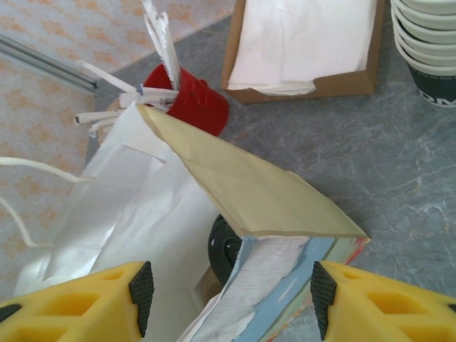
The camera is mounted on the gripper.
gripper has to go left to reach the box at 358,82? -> nope
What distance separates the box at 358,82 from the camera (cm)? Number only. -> 32.5
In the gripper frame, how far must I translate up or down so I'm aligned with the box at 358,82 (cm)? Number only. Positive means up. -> 2.1
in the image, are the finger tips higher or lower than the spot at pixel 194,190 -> lower
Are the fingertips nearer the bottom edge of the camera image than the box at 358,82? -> yep
